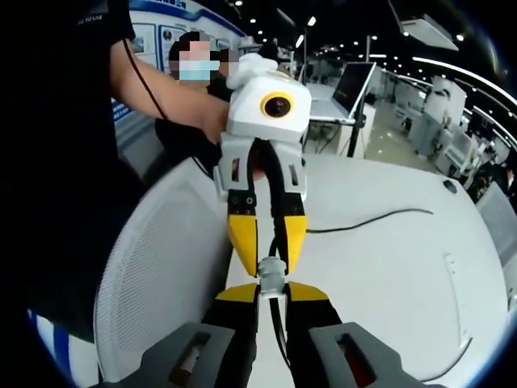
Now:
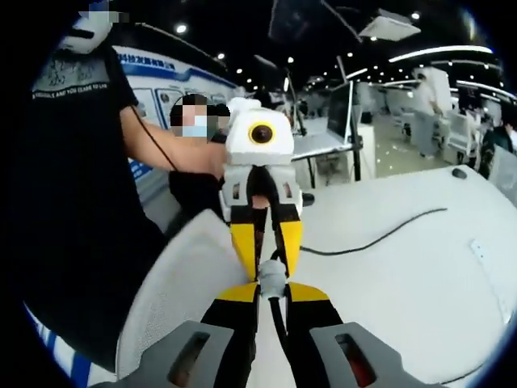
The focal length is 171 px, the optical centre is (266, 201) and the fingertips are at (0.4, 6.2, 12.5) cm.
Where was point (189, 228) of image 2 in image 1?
[170, 176]
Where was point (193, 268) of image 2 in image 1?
[171, 222]
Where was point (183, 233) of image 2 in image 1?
[164, 182]
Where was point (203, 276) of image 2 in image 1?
[181, 231]
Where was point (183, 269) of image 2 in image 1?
[161, 222]
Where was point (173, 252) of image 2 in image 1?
[151, 204]
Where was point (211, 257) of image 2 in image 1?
[191, 210]
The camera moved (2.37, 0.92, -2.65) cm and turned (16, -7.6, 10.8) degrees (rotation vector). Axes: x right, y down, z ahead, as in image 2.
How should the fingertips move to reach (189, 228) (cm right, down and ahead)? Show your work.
Match in image 1: (170, 176)
Lens distortion: too large to triangulate
Estimated depth: about 32.4 cm
Right of the camera: about -15.8 cm
Down from the camera: about 5.6 cm
Offset = (right, down, depth) - fingertips = (-15.8, 5.6, 32.4) - (0.4, 6.2, 12.5) = (-16.2, -0.6, 19.9) cm
Would the fingertips close on that exact spot? no
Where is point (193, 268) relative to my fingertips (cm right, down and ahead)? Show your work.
Match in image 1: (171, 222)
Lens distortion: too large to triangulate
Estimated depth: about 29.5 cm
Right of the camera: about -14.2 cm
Down from the camera: about 13.2 cm
Offset = (right, down, depth) - fingertips = (-14.2, 13.2, 29.5) - (0.4, 6.2, 12.5) = (-14.6, 7.0, 17.0) cm
Would the fingertips close on that exact spot? no
